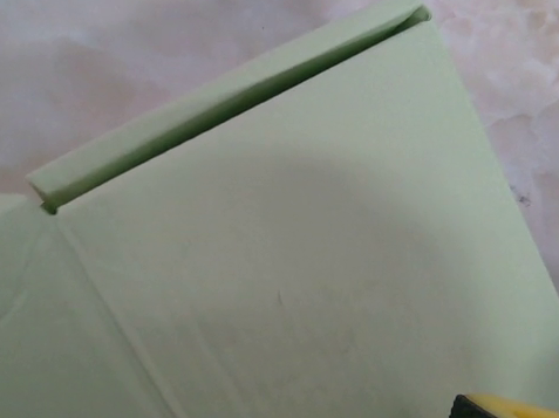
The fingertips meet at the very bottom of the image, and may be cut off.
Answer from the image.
[request] Find the depth of the green paper box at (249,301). (Unit: cm)
[reply] 9 cm
